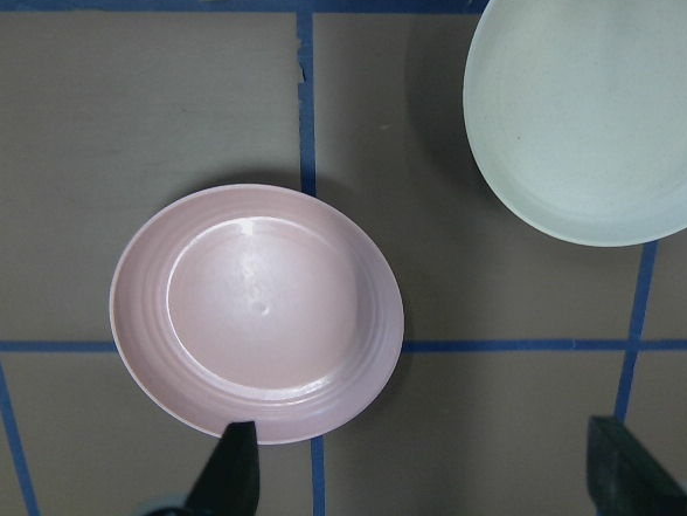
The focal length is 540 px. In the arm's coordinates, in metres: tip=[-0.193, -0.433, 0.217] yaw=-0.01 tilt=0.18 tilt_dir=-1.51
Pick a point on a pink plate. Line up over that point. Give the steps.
Pink plate: pixel (255, 304)
Spot straight below the gripper: (391, 225)
Error right in the image ≈ -0.100 m
Error up in the image ≈ -0.057 m
Image right, in the arm's axes = (cos(yaw), sin(yaw)) = (cos(-0.01), sin(-0.01)) = (1.000, -0.010)
Image up, in the arm's axes = (-sin(yaw), cos(yaw)) = (0.010, 1.000)
Move = error right · image right + error up · image up = -0.100 · (1.000, -0.010) + (-0.057) · (0.010, 1.000) = (-0.101, -0.056) m
Target = tip + move = (-0.193, -0.433) + (-0.101, -0.056) = (-0.294, -0.489) m
Length of the move = √((-0.101)² + (-0.056)²) = 0.115 m
Lined up to begin with (within 0.02 m)? 0.115 ≥ 0.02, so no
